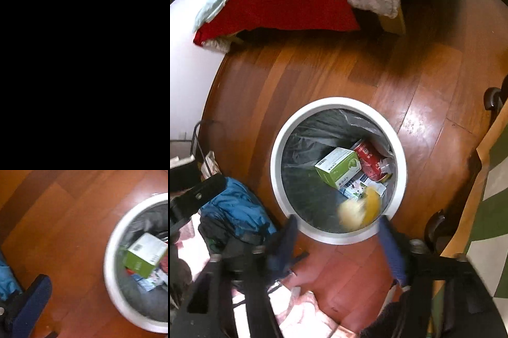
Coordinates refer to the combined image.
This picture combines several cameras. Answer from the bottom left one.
<question>Tell me the distance from the viewpoint to the green box at (146,255). Report lengths in centimetres. Use a full sentence.</question>
<answer>The green box at (146,255) lies at roughly 37 cm from the camera.</answer>
<question>Figure out whether the spot at pixel (120,248) or the spot at pixel (25,282) is nearer the camera. Use a full sentence.</question>
<answer>Depth-wise, of the spot at pixel (25,282) and the spot at pixel (120,248), the nearer is the spot at pixel (120,248).</answer>
<question>Estimate how far from the lens the spot at pixel (67,257) is. Report lengths in centimetres. Use a full sentence.</question>
<answer>The depth of the spot at pixel (67,257) is 58 cm.</answer>
